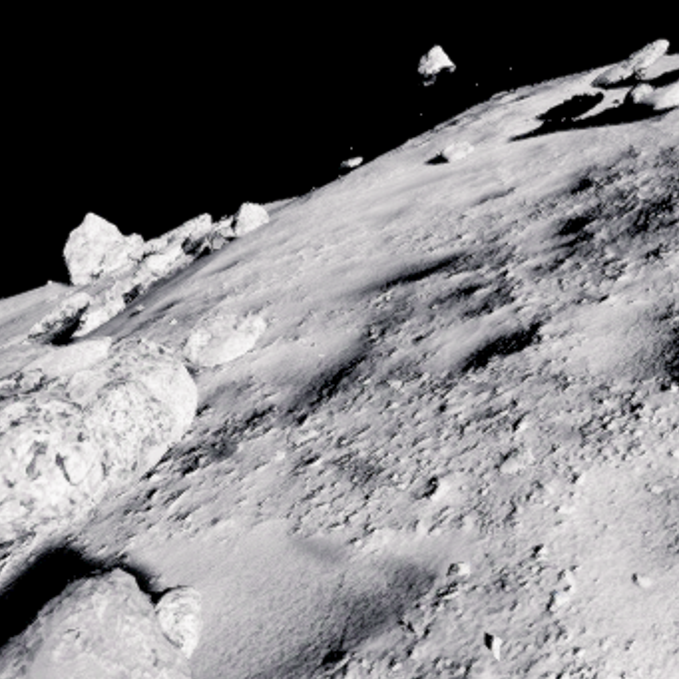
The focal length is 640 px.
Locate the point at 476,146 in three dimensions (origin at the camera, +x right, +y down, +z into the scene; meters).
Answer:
(2.22, -3.08, 11.46)

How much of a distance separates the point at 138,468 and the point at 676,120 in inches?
311

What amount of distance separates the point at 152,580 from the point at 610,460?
2146 millimetres

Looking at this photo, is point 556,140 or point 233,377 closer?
point 233,377

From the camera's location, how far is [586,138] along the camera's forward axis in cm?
928

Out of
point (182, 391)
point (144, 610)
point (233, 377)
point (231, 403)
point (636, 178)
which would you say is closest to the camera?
point (144, 610)

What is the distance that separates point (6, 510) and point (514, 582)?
2.17 meters

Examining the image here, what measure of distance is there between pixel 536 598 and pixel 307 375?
2.83 meters

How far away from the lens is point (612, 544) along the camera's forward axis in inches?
88.2

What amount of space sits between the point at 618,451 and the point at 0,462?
2720 mm

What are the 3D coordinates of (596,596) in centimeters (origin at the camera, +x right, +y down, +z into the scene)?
(83, 84, 204)

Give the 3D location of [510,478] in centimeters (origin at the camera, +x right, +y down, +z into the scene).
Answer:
(74, 62, 279)

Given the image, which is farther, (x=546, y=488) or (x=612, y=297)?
(x=612, y=297)

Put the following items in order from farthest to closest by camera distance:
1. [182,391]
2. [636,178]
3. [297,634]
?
[636,178]
[182,391]
[297,634]

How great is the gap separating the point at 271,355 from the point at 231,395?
581 millimetres

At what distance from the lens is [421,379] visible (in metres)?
4.08

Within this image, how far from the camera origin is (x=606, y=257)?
5076 millimetres

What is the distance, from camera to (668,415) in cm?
290

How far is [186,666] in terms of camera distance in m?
1.88

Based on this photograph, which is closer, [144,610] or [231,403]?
[144,610]

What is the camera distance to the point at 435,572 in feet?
7.77

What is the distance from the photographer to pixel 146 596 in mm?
2175

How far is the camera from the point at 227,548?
2960 millimetres
